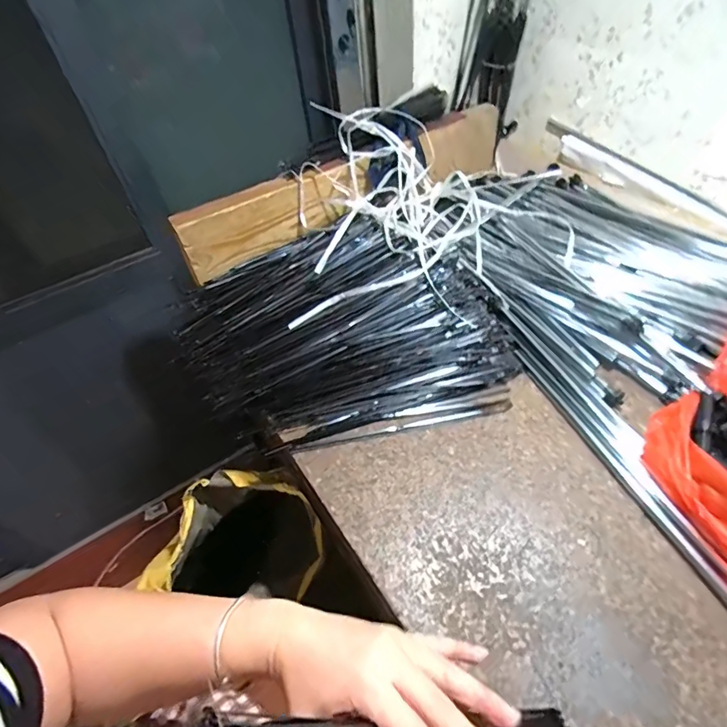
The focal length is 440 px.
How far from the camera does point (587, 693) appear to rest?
32.8 centimetres

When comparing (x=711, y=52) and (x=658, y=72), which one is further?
(x=658, y=72)

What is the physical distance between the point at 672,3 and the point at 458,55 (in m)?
0.288

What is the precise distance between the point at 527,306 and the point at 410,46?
428mm

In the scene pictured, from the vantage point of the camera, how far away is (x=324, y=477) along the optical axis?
1.517ft

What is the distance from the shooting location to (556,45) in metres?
0.680

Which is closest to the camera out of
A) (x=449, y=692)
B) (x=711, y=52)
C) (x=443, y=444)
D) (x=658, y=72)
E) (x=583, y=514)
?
(x=449, y=692)

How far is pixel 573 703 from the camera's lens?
325mm

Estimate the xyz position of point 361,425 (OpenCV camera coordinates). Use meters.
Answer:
(-0.002, 0.070, 0.505)

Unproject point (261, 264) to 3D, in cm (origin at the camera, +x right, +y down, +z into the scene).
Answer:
(-14.4, -14.0, 63.0)

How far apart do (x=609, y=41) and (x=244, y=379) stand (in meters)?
0.678

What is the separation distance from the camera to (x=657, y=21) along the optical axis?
56.5cm

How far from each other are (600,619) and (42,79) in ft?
2.626

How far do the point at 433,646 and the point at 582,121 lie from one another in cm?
76.8

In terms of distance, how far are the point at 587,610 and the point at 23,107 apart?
848 mm

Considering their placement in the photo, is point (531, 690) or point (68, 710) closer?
point (68, 710)

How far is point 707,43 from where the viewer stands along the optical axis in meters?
0.534

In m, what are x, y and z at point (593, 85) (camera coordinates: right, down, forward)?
(0.345, -0.417, 0.667)

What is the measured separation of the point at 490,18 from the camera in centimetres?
67.9

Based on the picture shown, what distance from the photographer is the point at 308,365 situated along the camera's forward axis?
51.5 centimetres

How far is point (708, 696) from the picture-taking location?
0.321 meters

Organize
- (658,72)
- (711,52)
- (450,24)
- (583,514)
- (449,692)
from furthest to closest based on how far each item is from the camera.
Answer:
(450,24) > (658,72) > (711,52) > (583,514) > (449,692)

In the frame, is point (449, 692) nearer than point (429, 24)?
Yes
